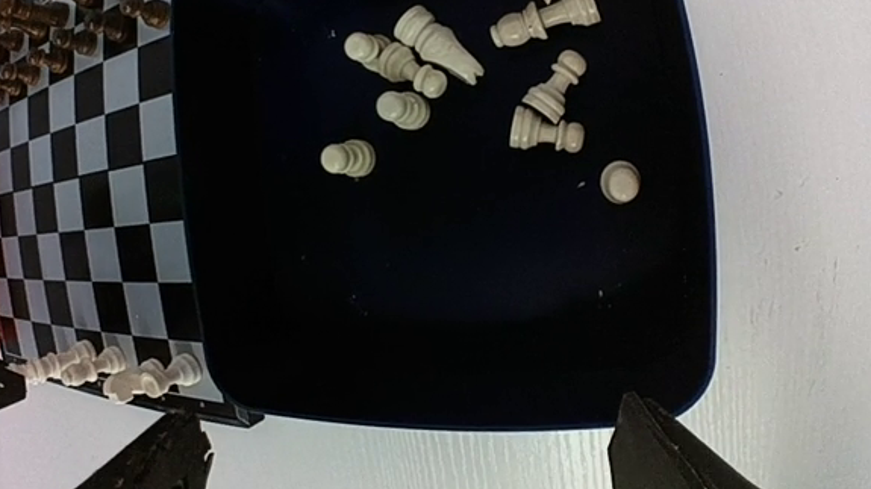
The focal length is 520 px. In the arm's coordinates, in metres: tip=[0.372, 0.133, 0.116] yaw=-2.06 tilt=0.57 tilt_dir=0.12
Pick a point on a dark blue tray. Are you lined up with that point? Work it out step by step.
Dark blue tray: pixel (461, 288)
Where the gripper would land: (508, 302)
Offset right in the picture ≈ -0.020 m
Offset up in the picture ≈ 0.005 m
Picture right, in the arm's axes = (cos(yaw), sin(yaw)) = (cos(-2.06), sin(-2.06)) = (-0.470, -0.883)
Picture up, in the arm's axes = (-sin(yaw), cos(yaw)) = (0.883, -0.470)
Move = offset right · picture right + offset up · picture up = -0.020 · (-0.470, -0.883) + 0.005 · (0.883, -0.470) = (0.014, 0.015) m
New position = tip + move = (0.372, 0.133) + (0.014, 0.015) = (0.386, 0.148) m
Distance to move = √(0.014² + 0.015²) = 0.021 m
Lined up (within 0.02 m)? 0.021 ≥ 0.02, so no
